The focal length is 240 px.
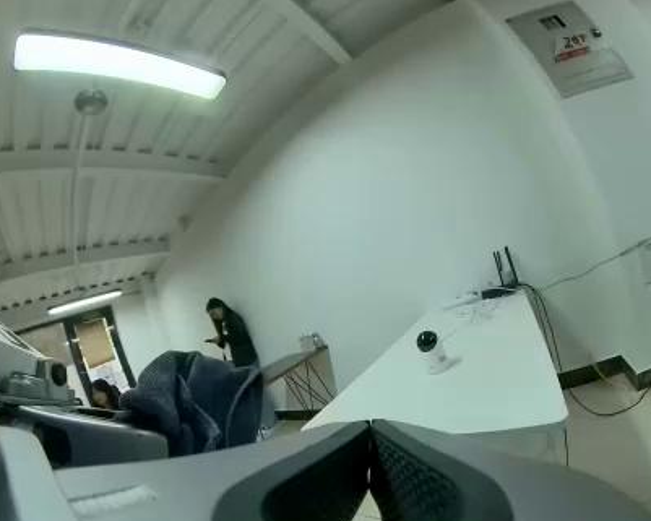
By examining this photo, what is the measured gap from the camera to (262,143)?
2.402 meters

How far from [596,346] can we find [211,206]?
12.479 ft

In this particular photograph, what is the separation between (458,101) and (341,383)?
227.0 centimetres

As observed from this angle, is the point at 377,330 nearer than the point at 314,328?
Yes

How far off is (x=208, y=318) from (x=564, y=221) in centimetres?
384.2

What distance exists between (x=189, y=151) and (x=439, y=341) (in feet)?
9.471

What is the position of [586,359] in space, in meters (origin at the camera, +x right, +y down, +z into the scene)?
(1.448, 0.505, 0.822)

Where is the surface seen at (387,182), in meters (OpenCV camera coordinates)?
(0.400, -0.534, 1.611)

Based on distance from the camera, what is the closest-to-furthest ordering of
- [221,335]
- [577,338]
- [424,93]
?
1. [577,338]
2. [424,93]
3. [221,335]

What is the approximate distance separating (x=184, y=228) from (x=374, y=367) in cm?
365.4

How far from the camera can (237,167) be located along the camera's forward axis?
104.61 inches

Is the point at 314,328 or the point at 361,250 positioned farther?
the point at 314,328

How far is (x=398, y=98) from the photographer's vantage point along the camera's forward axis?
1512 mm

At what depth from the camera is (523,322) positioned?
0.576 metres

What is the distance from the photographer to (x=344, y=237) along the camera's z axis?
1847 mm

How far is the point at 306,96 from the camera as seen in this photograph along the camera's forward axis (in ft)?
6.681

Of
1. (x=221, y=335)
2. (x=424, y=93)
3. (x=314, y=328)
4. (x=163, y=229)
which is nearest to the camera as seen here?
(x=424, y=93)

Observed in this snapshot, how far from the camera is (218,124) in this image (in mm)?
2244

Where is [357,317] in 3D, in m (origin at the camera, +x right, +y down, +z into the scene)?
(0.240, 0.428, 1.810)

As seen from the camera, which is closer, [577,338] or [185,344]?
[577,338]

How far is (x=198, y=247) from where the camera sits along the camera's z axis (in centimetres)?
328.3

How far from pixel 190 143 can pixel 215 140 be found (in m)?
0.243

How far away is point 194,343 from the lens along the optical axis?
12.343 feet
